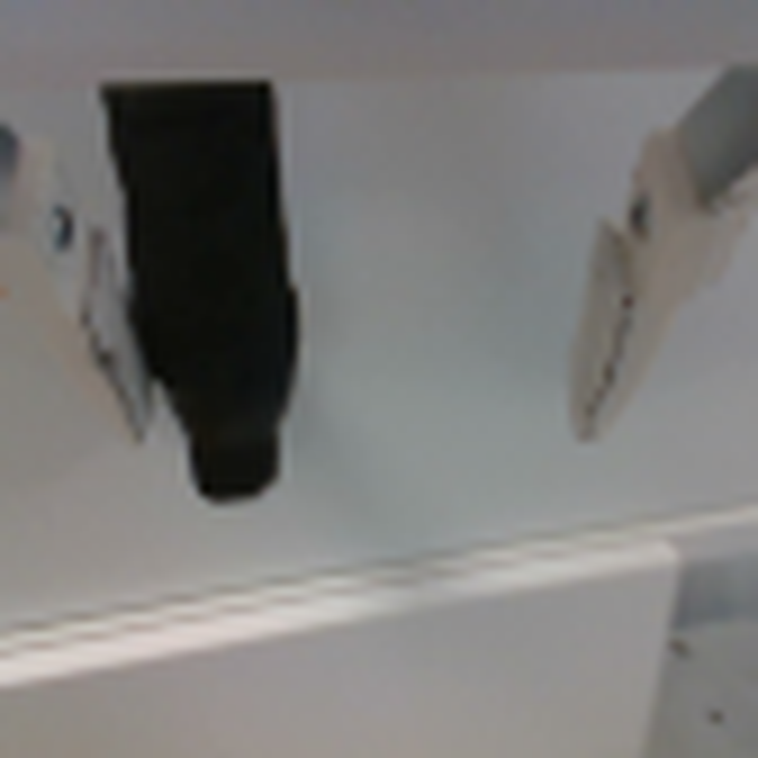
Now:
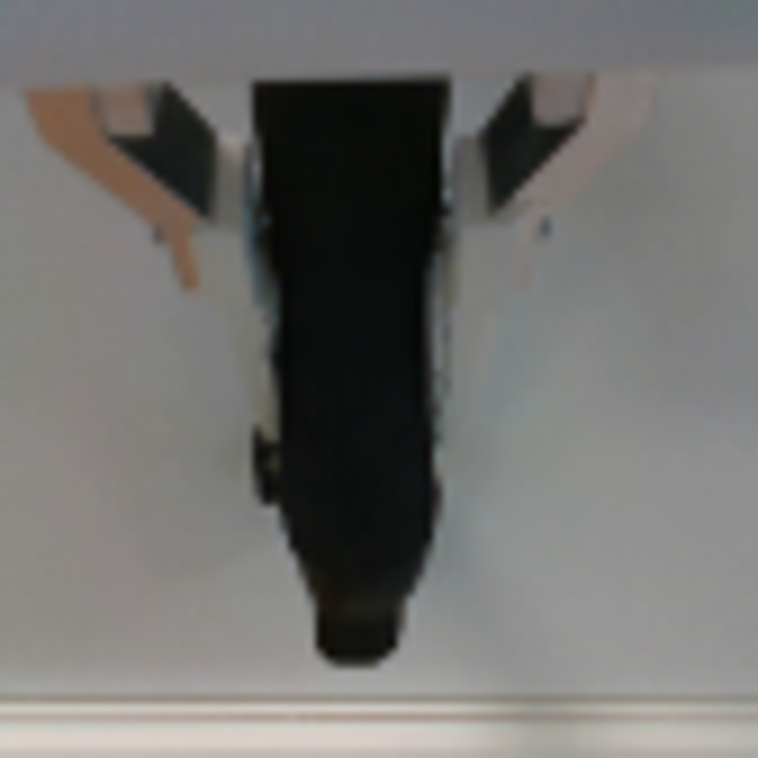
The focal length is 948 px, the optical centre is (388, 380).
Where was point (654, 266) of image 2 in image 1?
[431, 102]
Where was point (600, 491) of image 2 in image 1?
[412, 340]
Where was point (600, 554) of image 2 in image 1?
[420, 405]
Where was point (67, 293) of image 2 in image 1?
out of view
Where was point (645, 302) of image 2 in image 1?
[428, 140]
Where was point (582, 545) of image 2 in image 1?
[402, 398]
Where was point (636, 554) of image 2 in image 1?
[453, 400]
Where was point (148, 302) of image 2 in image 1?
out of view
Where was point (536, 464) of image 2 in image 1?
[350, 320]
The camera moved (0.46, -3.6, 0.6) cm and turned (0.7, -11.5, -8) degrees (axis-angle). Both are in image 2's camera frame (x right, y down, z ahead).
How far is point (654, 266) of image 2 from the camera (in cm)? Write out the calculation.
In image 1: (431, 102)
Lens distortion: small
With the camera's turn undone = (431, 102) rotated by (-0.7, 11.5, 8) degrees = (664, 128)
Disparity in y = 128 - 266 = -138 px
Pixels from centre = 128 - 380 = -252 px
Depth = (focal length * move down - pixels from centre * move ahead) / disparity = (948 * (-3.6) - (-252) * 0.6) / (-138) = (-3412.8 - (-151.2)) / (-138) = -3261.6 / (-138) = 23.6 cm
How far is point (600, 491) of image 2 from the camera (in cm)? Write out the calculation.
In image 1: (412, 340)
Lens distortion: small
With the camera's turn undone = (412, 340) rotated by (-0.7, 11.5, 8) degrees = (610, 368)
Disparity in y = 368 - 491 = -123 px
Pixels from centre = 368 - 380 = -12 px
Depth = (focal length * move down - pixels from centre * move ahead) / disparity = (948 * (-3.6) - (-12) * 0.6) / (-123) = (-3412.8 - (-7.2)) / (-123) = -3405.6 / (-123) = 27.7 cm
